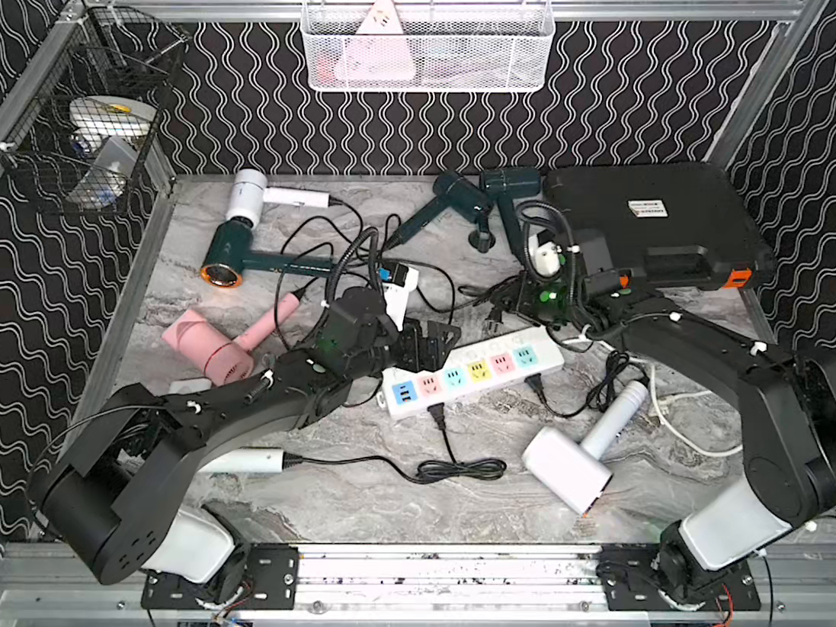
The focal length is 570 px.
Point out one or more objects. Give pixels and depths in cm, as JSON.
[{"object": "black cable front right dryer", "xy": [603, 391], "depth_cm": 92.3}, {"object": "black cable front left dryer", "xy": [457, 467], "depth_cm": 83.6}, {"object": "white hair dryer", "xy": [570, 469], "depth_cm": 81.2}, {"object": "black wire mesh basket", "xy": [85, 133], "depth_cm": 83.3}, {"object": "dark green hair dryer", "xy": [455, 191], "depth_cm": 113.8}, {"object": "small white hair dryer", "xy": [248, 191], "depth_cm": 113.8}]
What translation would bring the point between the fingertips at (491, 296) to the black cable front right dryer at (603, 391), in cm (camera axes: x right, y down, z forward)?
18.4, 15.5, 0.5
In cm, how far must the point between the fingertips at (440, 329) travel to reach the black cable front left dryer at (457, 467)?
20.1
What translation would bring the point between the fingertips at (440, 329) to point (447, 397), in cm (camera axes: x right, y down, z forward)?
1.4, 11.5, 4.5
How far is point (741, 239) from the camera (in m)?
1.042
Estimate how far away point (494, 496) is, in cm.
83.3
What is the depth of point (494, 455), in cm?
87.1
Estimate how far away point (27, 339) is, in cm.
81.9
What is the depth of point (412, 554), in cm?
79.3
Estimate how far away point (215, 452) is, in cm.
50.8
